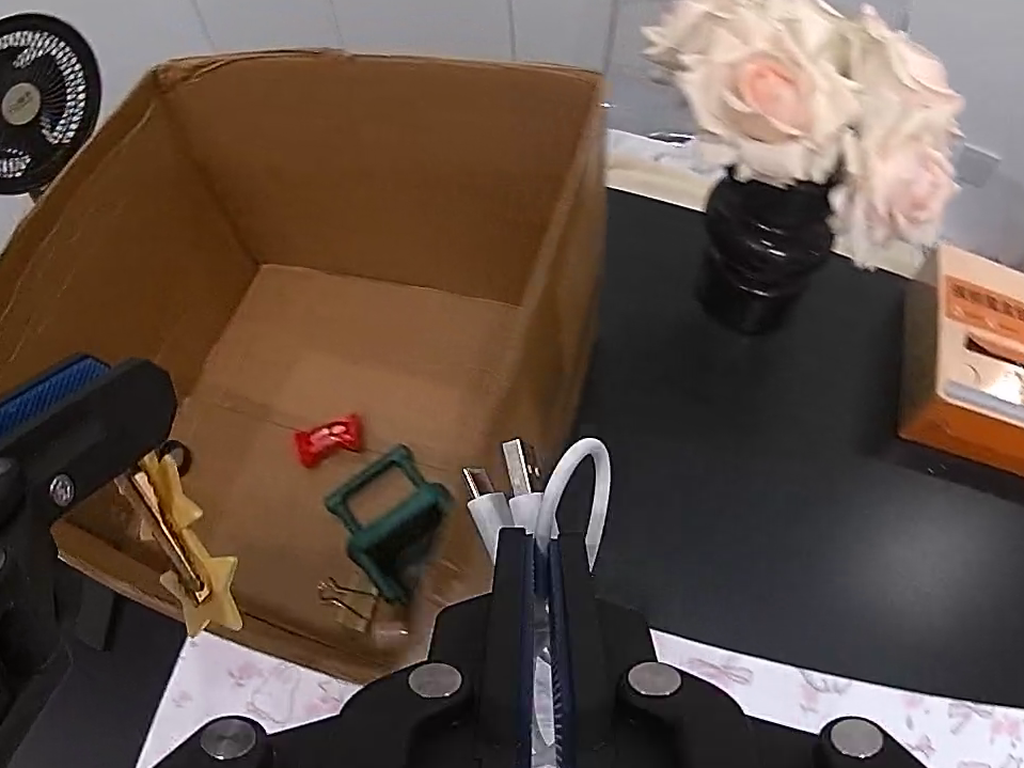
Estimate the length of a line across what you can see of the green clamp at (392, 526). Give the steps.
Actual span ≈ 6.3 cm
Opposite edges: (352, 560), (443, 486)
Span in the image = √((443 - 352)² + (560 - 486)²) = 117 px
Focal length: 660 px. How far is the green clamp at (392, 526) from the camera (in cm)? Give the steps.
Depth = focal length · actual span / span in the image = 660 · 6.3 / 117 = 35.5 cm
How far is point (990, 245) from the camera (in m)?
1.189
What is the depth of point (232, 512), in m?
0.408
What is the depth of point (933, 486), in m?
0.402
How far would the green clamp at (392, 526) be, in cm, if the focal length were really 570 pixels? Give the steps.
Depth = focal length · actual span / span in the image = 570 · 6.3 / 117 = 30.7 cm
